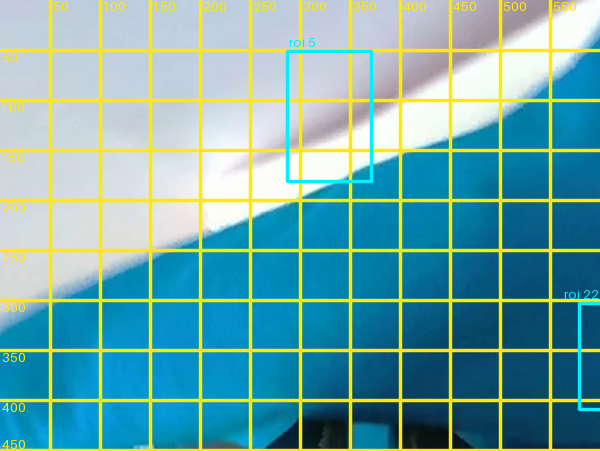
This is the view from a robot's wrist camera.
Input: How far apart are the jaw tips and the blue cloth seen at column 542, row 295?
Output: 51 millimeters, roughly.
